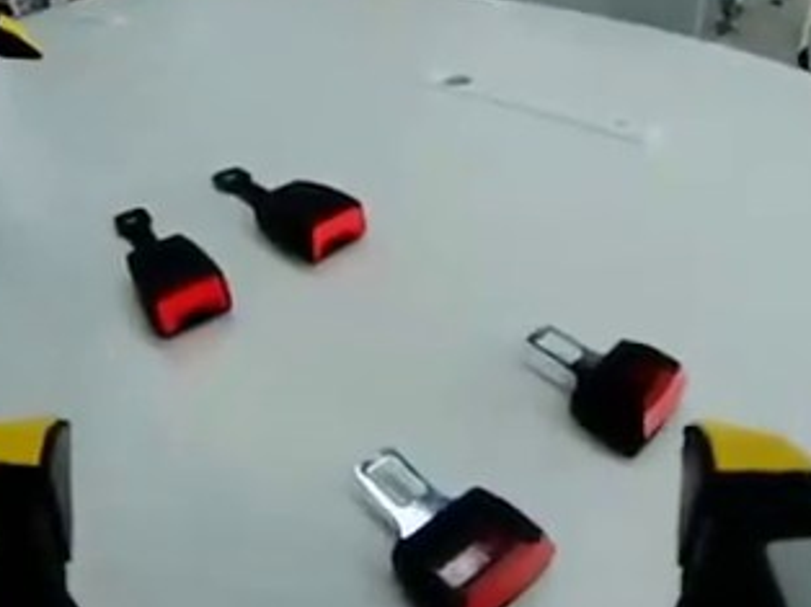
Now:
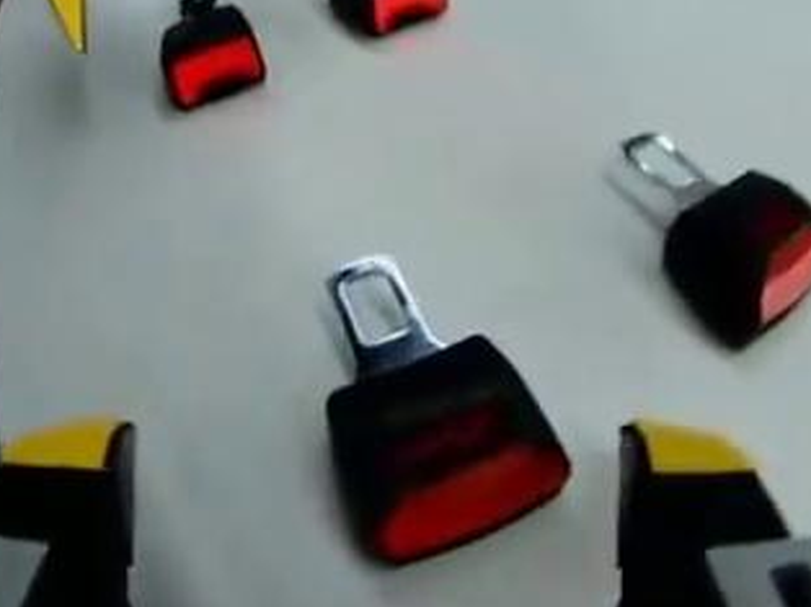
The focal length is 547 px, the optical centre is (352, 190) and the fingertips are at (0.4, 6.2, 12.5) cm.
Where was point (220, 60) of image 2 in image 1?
[195, 295]
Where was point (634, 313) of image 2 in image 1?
[557, 449]
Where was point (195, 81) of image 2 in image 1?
[175, 314]
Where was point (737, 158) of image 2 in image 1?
[608, 324]
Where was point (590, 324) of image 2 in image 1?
[531, 462]
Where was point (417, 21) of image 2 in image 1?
[343, 245]
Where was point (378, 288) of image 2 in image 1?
[394, 467]
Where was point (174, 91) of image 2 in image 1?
[156, 322]
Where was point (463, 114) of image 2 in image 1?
[400, 325]
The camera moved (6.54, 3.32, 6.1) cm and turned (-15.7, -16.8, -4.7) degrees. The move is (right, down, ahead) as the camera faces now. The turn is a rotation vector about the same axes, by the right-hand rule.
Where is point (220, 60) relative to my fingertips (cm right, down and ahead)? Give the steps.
Match in image 1: (195, 295)
Lens distortion: small
With the camera's turn undone = (195, 295) rotated by (15.7, 16.8, 4.7) degrees = (360, 136)
Disparity in x = 360 - 220 = 140 px
Pixels from centre = 360 - 352 = 8 px
Depth = (focal length · move right - pixels from centre · move ahead) / disparity = (547 · 6.54 - 8 · 6.1) / 140 = (3577.38 - 48.8) / 140 = 3528.58 / 140 = 25.2 cm
Right of the camera ≈ -6.3 cm
Down from the camera ≈ -6.2 cm
From the fingertips = (right, down, depth) - fingertips = (-6.3, -6.2, 25.2) - (0.4, 6.2, 12.5) = (-6.7, -12.4, 12.7) cm
Is that point where the fingertips would close? no
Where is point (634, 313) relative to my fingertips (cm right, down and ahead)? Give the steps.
Match in image 1: (557, 449)
Lens distortion: significant, but it mostly cancels in the depth
With the camera's turn undone = (557, 449) rotated by (15.7, 16.8, 4.7) degrees = (718, 331)
Disparity in x = 718 - 634 = 84 px
Pixels from centre = 718 - 352 = 366 px
Depth = (focal length · move right - pixels from centre · move ahead) / disparity = (547 · 6.54 - 366 · 6.1) / 84 = (3577.38 - 2232.6) / 84 = 1344.78 / 84 = 16.0 cm
Right of the camera ≈ 9.2 cm
Down from the camera ≈ 4.1 cm
From the fingertips = (right, down, depth) - fingertips = (9.2, 4.1, 16.0) - (0.4, 6.2, 12.5) = (8.8, -2.1, 3.5) cm
Is that point where the fingertips would close? no
